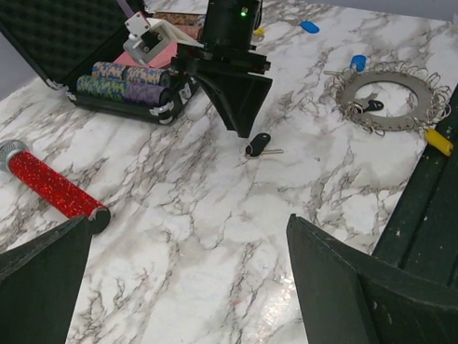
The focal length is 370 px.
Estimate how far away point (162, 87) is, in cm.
56.3
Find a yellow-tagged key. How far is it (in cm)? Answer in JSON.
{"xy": [436, 140], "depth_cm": 46.5}
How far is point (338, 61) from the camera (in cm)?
61.5
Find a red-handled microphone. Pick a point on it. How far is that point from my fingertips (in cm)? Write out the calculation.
Where the fingertips would meet: at (187, 225), depth ~ 14.9 cm
Red-handled microphone: at (13, 158), depth ~ 52.0 cm
Forward = object depth - fingertip depth = 52.0 - 14.9 = 37.1 cm
Right of the fingertips ~ -26.6 cm
Down from the fingertips ~ -4.8 cm
Distance = sqrt(forward**2 + right**2 + down**2) = sqrt(37.1**2 + (-26.6)**2 + (-4.8)**2) = 45.9 cm
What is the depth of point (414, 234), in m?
0.39
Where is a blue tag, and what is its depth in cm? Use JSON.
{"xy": [309, 26], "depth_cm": 70.0}
